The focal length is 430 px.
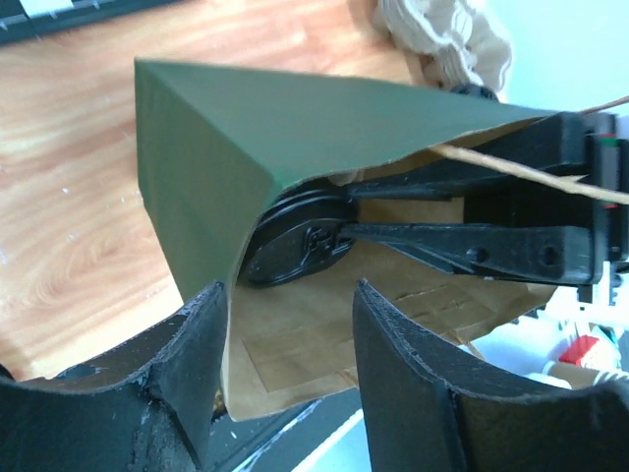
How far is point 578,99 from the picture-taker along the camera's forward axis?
0.681 meters

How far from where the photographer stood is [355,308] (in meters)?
0.139

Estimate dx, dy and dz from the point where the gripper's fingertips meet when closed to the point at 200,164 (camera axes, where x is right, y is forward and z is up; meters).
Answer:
(-0.043, 0.041, 0.051)

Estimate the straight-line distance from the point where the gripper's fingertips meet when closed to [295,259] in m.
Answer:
0.101

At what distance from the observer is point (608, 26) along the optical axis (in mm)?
609

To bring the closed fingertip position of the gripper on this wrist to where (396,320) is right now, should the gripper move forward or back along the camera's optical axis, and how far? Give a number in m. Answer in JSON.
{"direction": "back", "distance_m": 0.042}

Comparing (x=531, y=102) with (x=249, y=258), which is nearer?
(x=249, y=258)

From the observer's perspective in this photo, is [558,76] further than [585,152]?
Yes

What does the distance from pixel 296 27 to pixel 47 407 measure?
505 millimetres

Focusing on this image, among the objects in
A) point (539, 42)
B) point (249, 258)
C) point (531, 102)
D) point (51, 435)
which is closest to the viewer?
point (51, 435)

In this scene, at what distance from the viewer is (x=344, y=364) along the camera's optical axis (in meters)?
0.223

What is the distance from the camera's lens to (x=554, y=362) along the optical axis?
0.812 m

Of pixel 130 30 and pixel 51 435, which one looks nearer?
pixel 51 435

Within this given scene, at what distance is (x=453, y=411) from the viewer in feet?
0.193

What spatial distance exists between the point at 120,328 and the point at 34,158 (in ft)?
0.545

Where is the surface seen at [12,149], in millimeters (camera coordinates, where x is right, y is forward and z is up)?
(-247, 333, 70)

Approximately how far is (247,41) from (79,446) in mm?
461

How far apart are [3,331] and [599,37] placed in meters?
0.808

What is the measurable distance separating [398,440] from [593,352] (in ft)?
3.080

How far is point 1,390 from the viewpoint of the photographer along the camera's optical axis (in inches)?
1.39

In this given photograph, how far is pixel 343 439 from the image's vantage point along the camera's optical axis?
21.22 inches

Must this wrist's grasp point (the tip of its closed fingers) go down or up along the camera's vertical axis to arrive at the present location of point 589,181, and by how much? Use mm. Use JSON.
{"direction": "up", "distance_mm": 41}

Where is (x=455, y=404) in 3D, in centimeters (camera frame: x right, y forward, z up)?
(1.9, 5.8, -2.3)

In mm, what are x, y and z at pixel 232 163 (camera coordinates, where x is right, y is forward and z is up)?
(-32, 161, 27)

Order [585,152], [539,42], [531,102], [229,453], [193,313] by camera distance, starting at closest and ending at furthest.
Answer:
[193,313]
[585,152]
[229,453]
[539,42]
[531,102]

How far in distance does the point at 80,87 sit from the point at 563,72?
0.681 meters

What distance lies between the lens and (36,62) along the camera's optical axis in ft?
1.114
